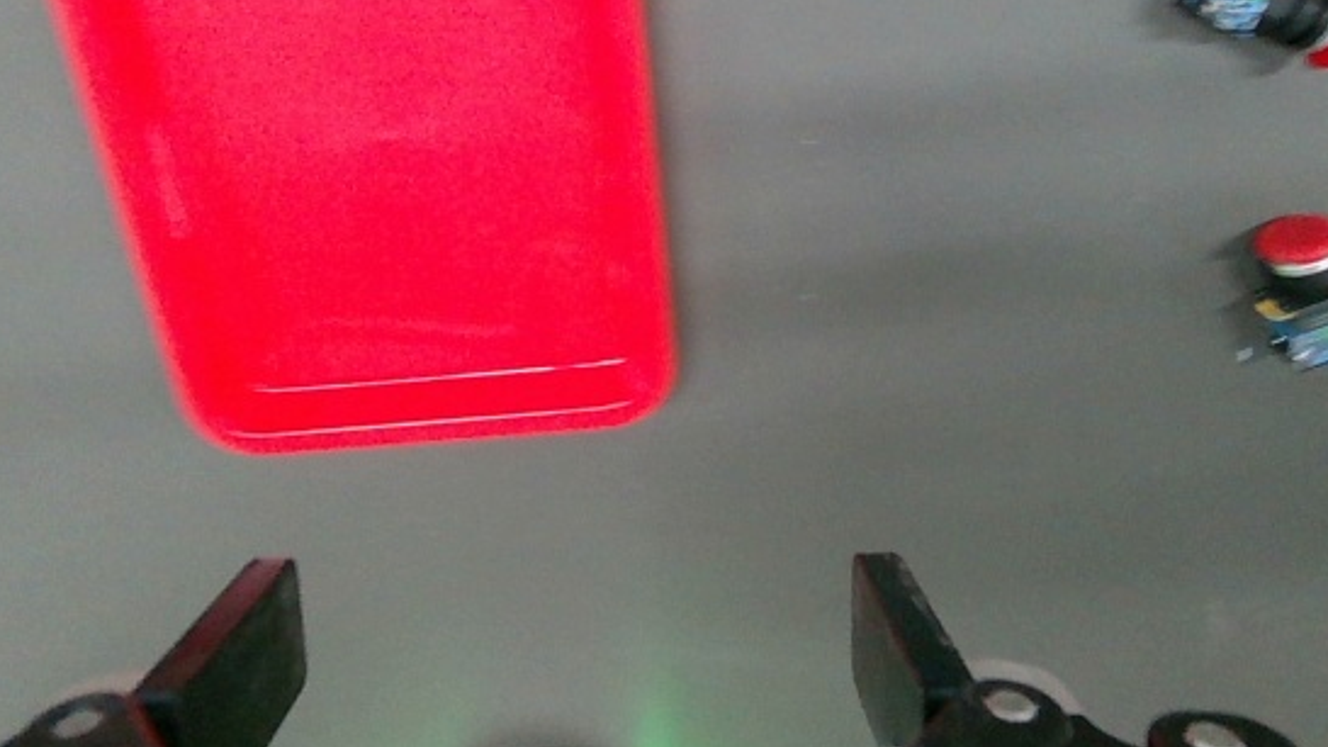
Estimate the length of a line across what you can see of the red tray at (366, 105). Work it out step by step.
Real span ≈ 27.5 cm
Opposite edges: (92, 133), (651, 77)
Span in pixels = √((651 - 92)² + (133 - 77)²) = 562 px
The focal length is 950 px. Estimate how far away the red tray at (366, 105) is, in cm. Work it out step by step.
Depth = focal length × real span / span in pixels = 950 × 27.5 / 562 = 46.5 cm
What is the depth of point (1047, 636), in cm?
60.8
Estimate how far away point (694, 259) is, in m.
0.51
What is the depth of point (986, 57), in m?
0.47
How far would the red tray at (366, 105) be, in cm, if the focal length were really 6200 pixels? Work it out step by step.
Depth = focal length × real span / span in pixels = 6200 × 27.5 / 562 = 303.4 cm
